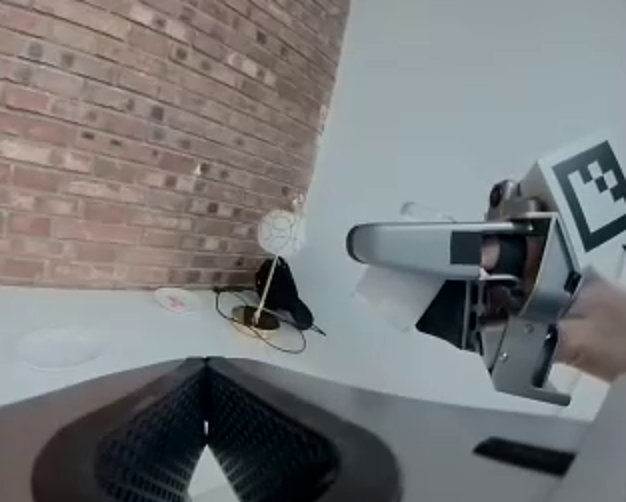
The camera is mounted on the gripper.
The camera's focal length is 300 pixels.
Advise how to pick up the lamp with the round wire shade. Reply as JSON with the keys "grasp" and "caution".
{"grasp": "Hold the thin upright stem near the base and lift slowly", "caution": "Avoid squeezing the wire shade, and keep clear of the black cable around the base"}

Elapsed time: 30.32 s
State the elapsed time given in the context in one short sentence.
The elapsed time is 30.32 s.

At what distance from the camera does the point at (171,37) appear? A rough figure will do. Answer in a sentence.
The range from the camera to the point at (171,37) is 61 cm.

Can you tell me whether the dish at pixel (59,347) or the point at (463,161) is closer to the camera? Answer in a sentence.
Comparing the dish at pixel (59,347) and the point at (463,161), the smaller distance from the camera belongs to the dish at pixel (59,347).

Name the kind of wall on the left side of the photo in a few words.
A reddish-brown brick wall.

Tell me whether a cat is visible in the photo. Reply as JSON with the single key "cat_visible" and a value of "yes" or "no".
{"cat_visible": "no"}

